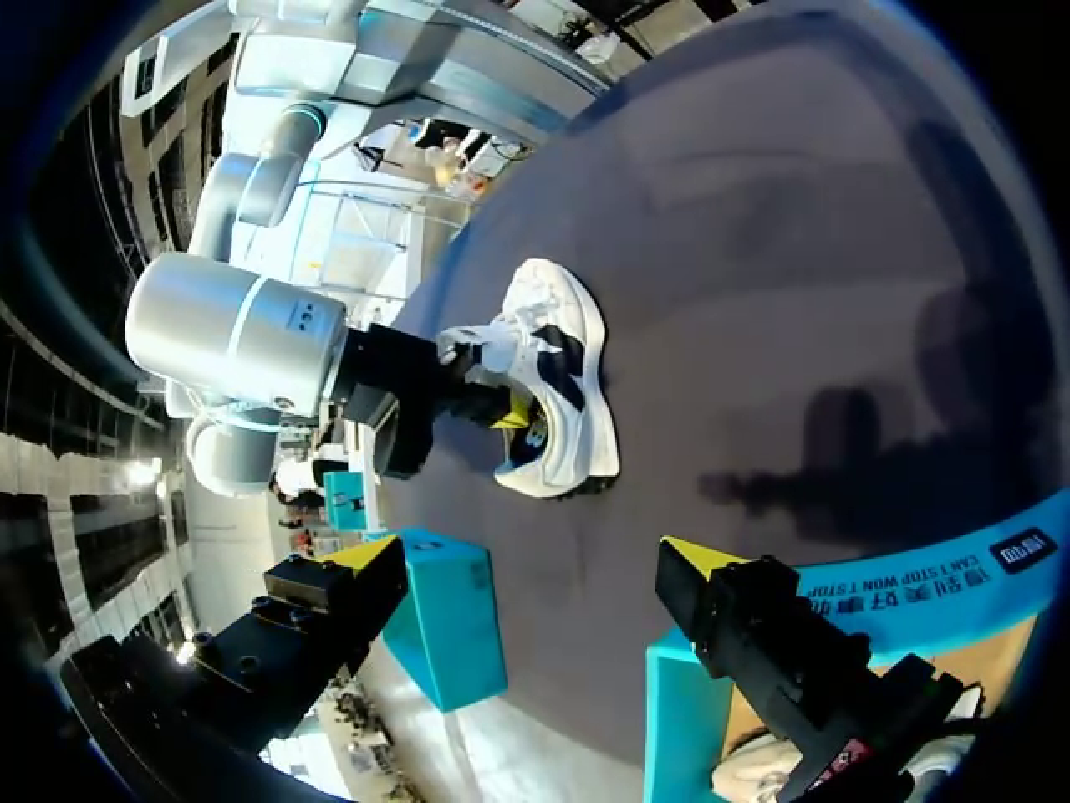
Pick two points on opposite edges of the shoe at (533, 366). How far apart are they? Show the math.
True size ≈ 21.7 cm
Edge pixels: (503, 299), (588, 485)
Size in the image = sqrt((588 - 503)^2 + (485 - 299)^2) = 205 px
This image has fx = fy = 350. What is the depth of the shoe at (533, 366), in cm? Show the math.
Distance from the camera = focal length * true size / size in the image = 350 * 21.7 / 205 = 37.0 cm
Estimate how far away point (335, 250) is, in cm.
324.3
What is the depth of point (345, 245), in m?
3.241
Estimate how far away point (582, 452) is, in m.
0.348
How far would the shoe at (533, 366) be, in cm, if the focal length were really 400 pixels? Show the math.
Distance from the camera = focal length * true size / size in the image = 400 * 21.7 / 205 = 42.3 cm
